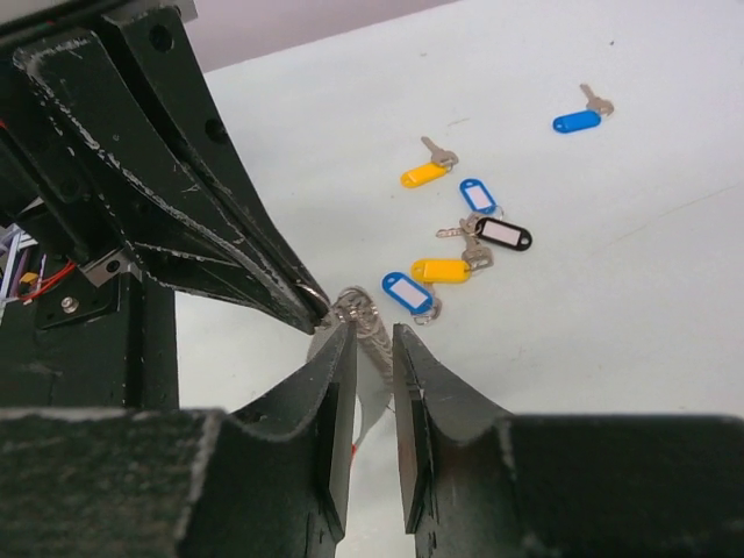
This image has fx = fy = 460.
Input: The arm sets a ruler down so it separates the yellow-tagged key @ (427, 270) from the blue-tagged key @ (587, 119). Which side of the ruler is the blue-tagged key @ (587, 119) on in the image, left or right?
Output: right
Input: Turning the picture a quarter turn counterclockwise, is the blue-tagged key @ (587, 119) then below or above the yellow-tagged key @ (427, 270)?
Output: above
